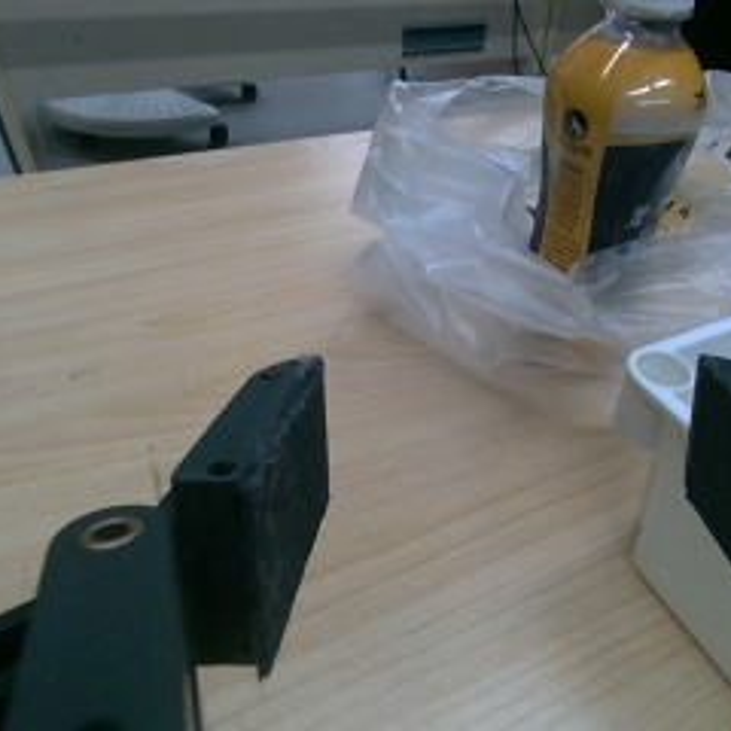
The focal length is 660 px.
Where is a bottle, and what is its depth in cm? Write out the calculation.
Location: (625, 105)
Edges: (544, 128), (693, 141)
Size in the image = √((693 - 544)² + (141 - 128)²) = 150 px
Actual size ≈ 5.4 cm
Distance from the camera = focal length × actual size / size in the image = 660 × 5.4 / 150 = 23.8 cm
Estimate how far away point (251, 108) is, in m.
2.050
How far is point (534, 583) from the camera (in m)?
0.227
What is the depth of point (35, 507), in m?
0.236
